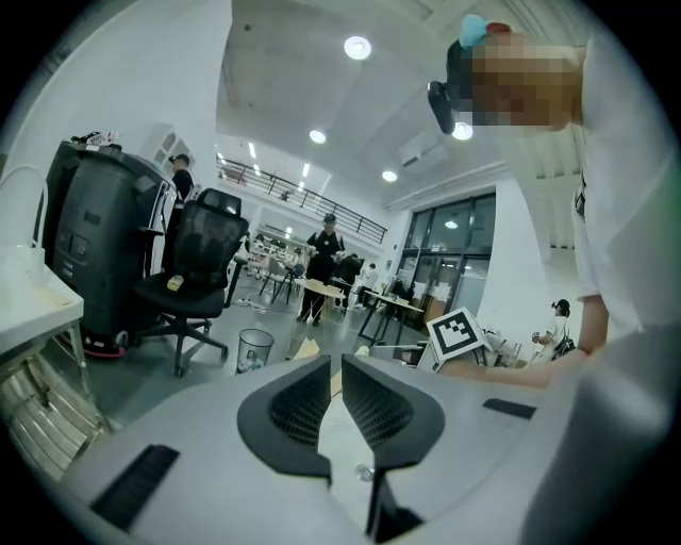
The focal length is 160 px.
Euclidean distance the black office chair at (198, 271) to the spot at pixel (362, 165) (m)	6.4
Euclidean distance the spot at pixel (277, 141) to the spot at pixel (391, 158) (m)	4.2
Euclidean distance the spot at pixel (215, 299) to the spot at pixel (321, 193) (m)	6.3
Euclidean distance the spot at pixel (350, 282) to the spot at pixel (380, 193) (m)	4.8
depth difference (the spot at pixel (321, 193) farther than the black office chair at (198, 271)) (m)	5.2
